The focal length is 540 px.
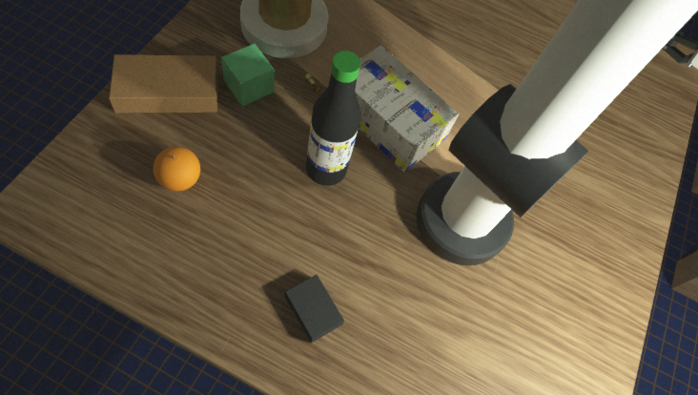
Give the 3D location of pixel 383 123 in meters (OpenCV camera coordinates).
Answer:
(0.049, -0.104, 0.758)

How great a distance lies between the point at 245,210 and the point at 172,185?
0.10 meters

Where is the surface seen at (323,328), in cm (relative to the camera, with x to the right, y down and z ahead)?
(-3.1, 15.9, 65.8)

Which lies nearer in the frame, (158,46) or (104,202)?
(104,202)

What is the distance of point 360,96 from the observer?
2.503 feet

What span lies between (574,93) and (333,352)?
40.8cm

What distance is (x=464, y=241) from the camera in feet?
2.36

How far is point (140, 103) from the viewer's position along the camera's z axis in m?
0.76

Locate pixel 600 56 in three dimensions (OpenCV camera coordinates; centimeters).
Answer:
(20.3, -11.3, 43.3)

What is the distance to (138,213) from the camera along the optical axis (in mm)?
715

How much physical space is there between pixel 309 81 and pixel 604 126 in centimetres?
49.0

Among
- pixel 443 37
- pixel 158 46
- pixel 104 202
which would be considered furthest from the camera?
pixel 443 37

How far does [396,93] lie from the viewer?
0.77m

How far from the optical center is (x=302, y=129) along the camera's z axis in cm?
80.8

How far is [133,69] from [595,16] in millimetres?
614

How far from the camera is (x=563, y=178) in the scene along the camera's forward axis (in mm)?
830

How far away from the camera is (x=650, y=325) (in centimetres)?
164.9

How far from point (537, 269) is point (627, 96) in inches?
15.31

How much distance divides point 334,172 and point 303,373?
0.860ft

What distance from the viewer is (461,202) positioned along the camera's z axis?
2.202ft

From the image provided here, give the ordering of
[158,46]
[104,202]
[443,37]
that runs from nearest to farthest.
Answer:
[104,202] → [158,46] → [443,37]
